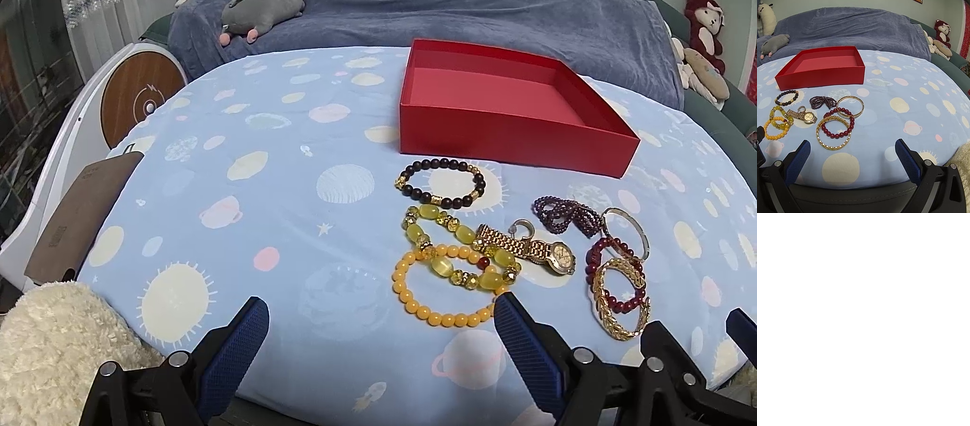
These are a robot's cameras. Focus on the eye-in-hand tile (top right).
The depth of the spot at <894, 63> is 41.3 centimeters.
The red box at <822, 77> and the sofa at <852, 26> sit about 120.7 centimeters from each other.
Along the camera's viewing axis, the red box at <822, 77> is 23.4 centimeters out.
